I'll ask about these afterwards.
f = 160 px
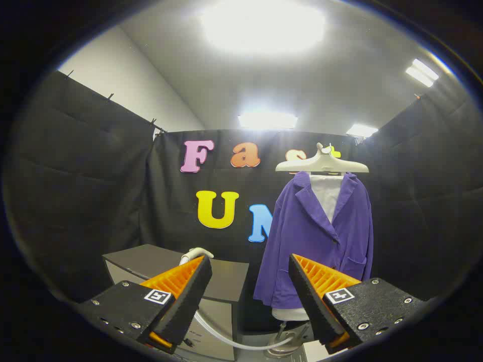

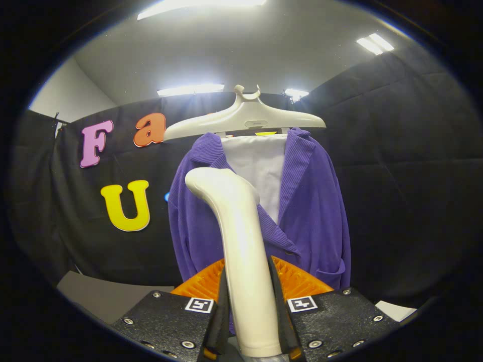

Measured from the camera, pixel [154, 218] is 76 cm away.
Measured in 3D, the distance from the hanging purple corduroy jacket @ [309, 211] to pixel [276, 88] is 338 cm.
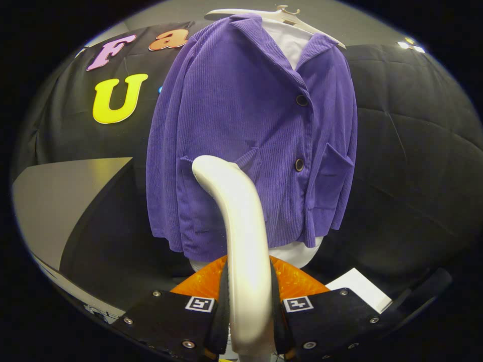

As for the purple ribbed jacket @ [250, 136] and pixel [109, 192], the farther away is the purple ribbed jacket @ [250, 136].
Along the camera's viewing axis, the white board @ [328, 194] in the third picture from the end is 53 cm out.
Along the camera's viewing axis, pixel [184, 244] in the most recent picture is 26 cm out.
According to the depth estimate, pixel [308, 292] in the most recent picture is 7 cm from the camera.
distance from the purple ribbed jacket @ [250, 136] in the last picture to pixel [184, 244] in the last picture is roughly 24 cm
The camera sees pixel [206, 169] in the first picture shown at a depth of 122 cm.
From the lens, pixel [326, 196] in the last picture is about 32 cm away.
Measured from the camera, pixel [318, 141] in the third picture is 26 cm away.
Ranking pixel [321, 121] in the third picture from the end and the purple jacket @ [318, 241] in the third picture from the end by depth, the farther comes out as pixel [321, 121] in the third picture from the end.
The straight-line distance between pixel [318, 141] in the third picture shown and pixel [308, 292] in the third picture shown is 27 cm.
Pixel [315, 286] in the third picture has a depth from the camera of 7 cm.
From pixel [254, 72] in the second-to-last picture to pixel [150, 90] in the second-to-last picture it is 177 cm.
